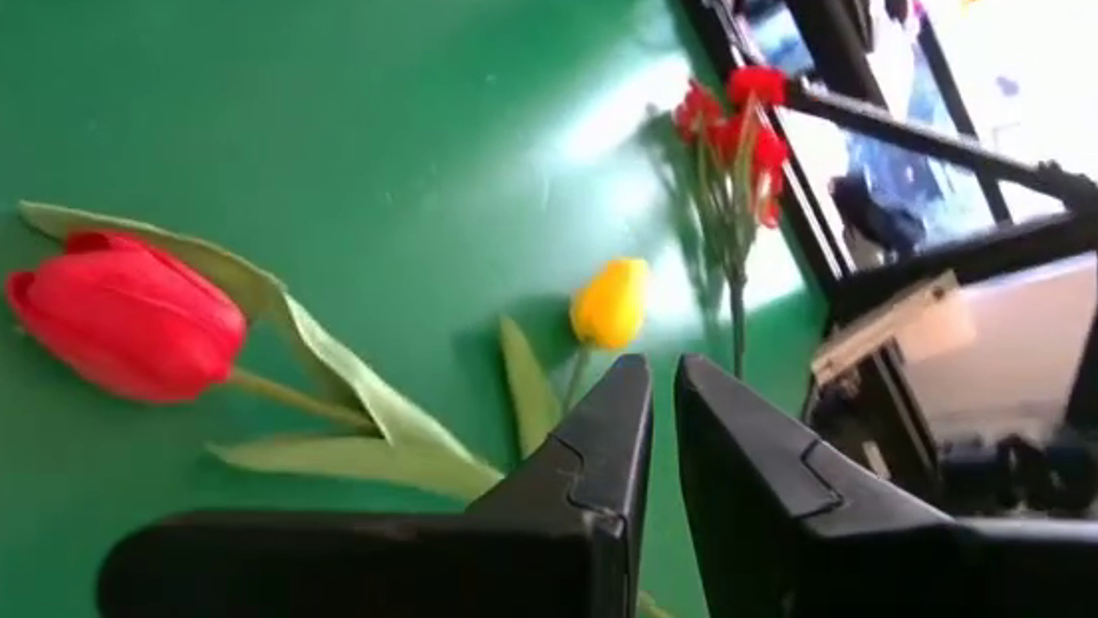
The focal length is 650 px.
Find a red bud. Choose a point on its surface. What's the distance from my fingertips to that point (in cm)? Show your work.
Where the fingertips would meet: at (641, 383), depth: about 11.0 cm
Red bud: at (130, 312), depth: about 14.6 cm
Ahead = object depth - fingertip depth = 14.6 - 11.0 = 3.6 cm
Right of the fingertips: about -11.3 cm
Down from the fingertips: about -0.9 cm
Straight-line distance = sqrt(ahead^2 + right^2 + down^2) = sqrt(3.6^2 + (-11.3)^2 + (-0.9)^2) = 11.9 cm
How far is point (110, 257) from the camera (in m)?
0.148
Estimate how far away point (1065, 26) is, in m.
2.577
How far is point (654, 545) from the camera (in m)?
0.298
